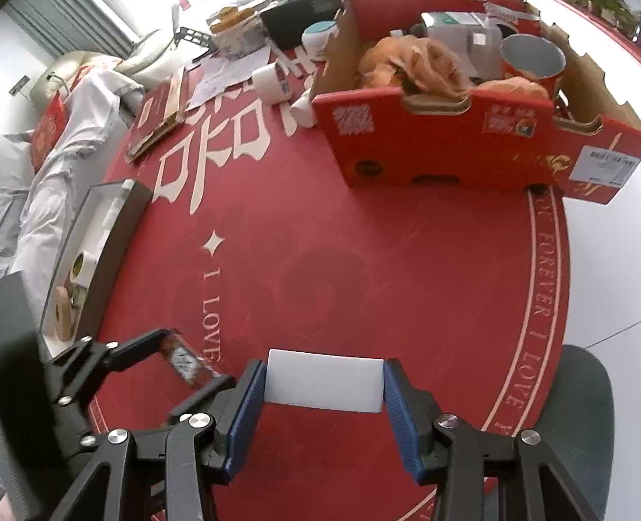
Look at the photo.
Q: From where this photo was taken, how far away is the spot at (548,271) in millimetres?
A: about 156mm
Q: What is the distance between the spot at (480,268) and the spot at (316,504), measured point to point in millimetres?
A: about 199mm
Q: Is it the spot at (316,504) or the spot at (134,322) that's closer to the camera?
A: the spot at (316,504)
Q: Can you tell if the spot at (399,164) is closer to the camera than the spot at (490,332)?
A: no
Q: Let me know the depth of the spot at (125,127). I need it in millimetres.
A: about 1188mm
